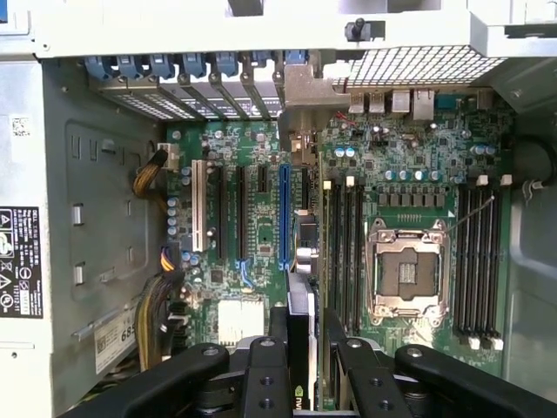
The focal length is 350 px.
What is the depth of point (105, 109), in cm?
24.4
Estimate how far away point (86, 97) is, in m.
0.221
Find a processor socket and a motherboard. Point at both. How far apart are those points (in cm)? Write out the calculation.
Processor socket: pixel (406, 260), depth ≈ 31.9 cm
Motherboard: pixel (411, 195), depth ≈ 31.4 cm
Gap in the image plane ≈ 6.0 cm
Depth gap = 31.9 - 31.4 = 0.5 cm
Distance = √(gap in the image plane² + depth gap²) = √(6.0² + 0.5²) = 6.0 cm
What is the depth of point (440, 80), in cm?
26.4
